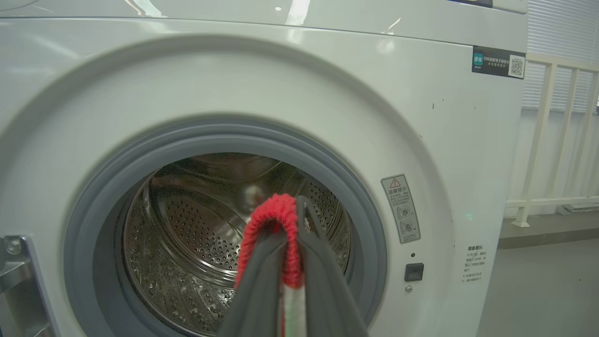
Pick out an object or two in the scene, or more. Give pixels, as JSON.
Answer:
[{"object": "QR sticker", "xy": [498, 62]}]

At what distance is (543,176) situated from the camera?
120.5 cm

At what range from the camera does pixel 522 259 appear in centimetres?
108.4
